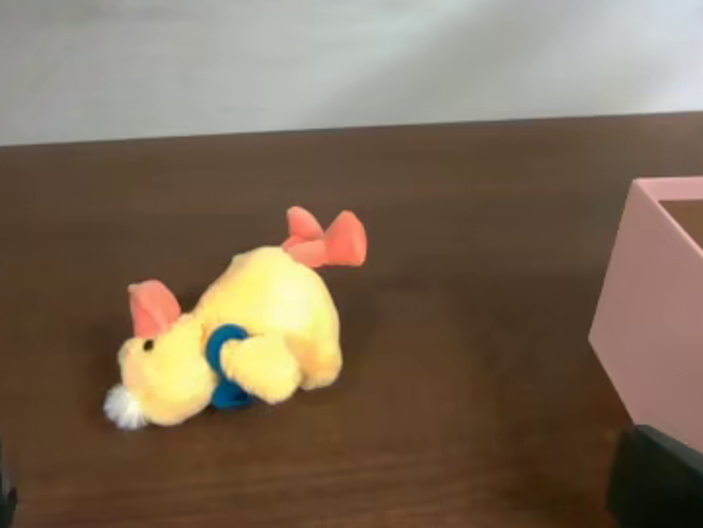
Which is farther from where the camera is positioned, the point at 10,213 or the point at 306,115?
the point at 306,115

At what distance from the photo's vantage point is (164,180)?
0.535m

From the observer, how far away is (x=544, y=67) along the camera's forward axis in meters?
0.616

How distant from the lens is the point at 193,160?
56.4 cm

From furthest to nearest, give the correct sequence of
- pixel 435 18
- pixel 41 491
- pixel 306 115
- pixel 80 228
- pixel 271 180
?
pixel 306 115 → pixel 435 18 → pixel 271 180 → pixel 80 228 → pixel 41 491

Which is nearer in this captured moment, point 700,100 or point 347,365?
point 347,365

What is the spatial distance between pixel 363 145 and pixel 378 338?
26.7 cm

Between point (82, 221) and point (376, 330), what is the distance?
257 millimetres

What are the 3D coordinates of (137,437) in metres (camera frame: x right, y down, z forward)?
(-0.106, 0.086, 0.310)

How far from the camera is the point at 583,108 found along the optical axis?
2.111 feet

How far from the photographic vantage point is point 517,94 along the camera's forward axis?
0.628m

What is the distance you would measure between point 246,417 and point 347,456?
0.056m

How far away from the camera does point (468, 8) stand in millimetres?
577

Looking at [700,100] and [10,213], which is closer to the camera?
[10,213]

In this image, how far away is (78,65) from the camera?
56.6 cm

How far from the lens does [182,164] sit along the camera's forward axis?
0.560 meters

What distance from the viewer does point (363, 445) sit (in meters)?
0.308

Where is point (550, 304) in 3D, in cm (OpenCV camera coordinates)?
(12.1, 2.5, 39.6)

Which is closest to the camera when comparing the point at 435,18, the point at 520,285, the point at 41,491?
the point at 41,491

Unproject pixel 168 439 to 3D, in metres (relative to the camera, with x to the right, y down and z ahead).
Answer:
(-0.090, 0.086, 0.310)

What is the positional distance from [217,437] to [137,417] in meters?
0.040

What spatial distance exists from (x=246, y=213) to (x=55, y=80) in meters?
0.251

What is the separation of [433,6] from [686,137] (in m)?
0.266
